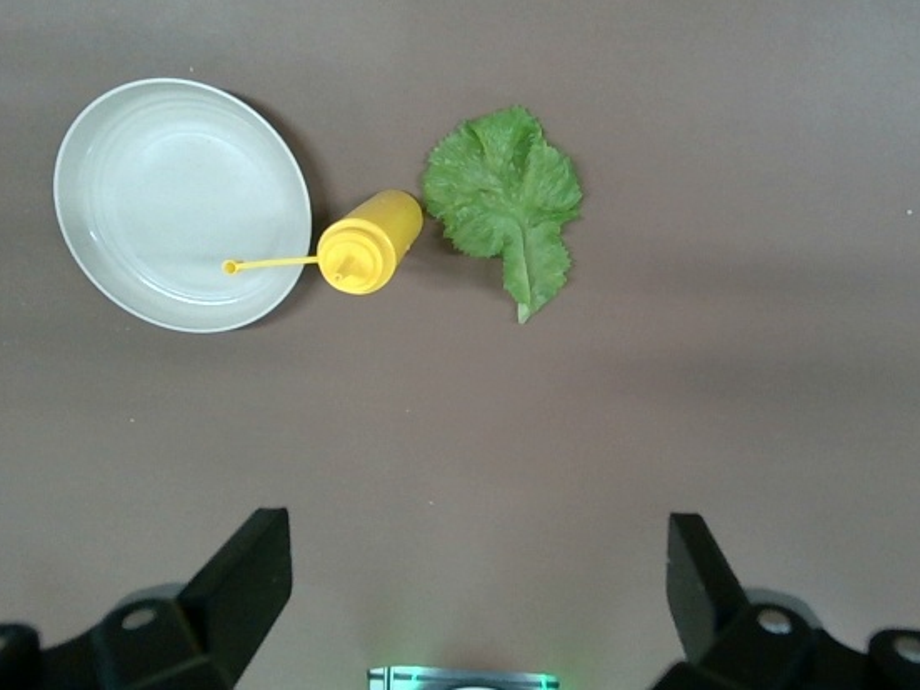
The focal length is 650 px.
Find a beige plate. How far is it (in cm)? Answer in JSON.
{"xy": [182, 204], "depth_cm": 51.5}
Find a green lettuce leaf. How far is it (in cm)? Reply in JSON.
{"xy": [507, 199], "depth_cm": 51.0}
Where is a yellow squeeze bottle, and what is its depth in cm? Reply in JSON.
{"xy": [370, 242], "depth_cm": 37.9}
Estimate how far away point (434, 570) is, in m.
0.63
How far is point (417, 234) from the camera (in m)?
0.50
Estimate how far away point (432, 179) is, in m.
0.51
